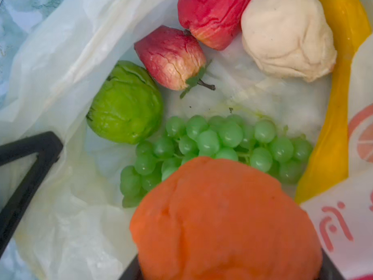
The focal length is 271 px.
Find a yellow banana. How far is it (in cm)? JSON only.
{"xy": [336, 82], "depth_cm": 21.4}
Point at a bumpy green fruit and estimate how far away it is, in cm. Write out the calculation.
Pixel: (126, 103)
Opposite edges: (109, 140), (150, 76)
Span in the image = √((150 - 109)² + (140 - 76)²) = 76 px
True span ≈ 6.5 cm
Distance = focal length · true span / span in the image = 271 · 6.5 / 76 = 23.2 cm
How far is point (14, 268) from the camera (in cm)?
30.2
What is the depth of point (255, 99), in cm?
26.0
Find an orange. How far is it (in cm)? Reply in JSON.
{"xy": [228, 242], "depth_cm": 7.6}
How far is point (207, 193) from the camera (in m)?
0.085
